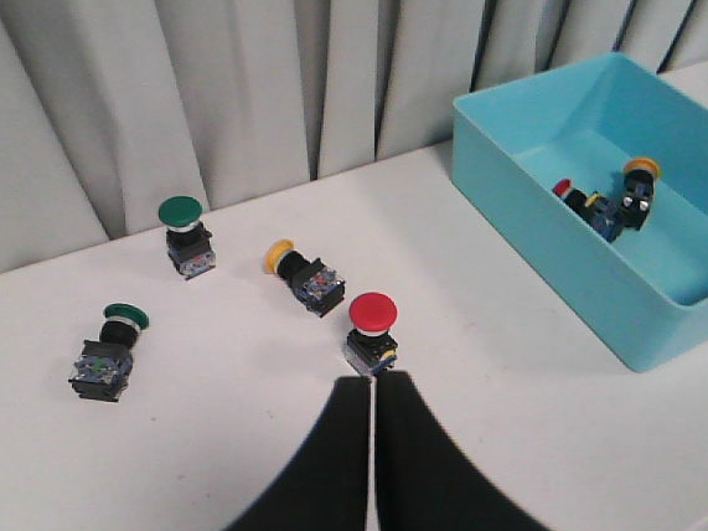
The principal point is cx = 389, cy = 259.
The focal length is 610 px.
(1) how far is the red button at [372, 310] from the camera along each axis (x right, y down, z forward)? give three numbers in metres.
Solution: (-0.012, 0.040, 0.469)
